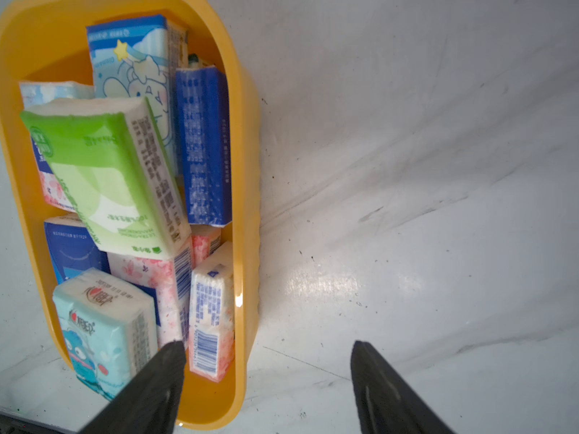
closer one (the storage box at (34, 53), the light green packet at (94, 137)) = light green packet
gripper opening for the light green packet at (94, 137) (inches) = 2.0
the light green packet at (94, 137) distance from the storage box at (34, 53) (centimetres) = 10.4
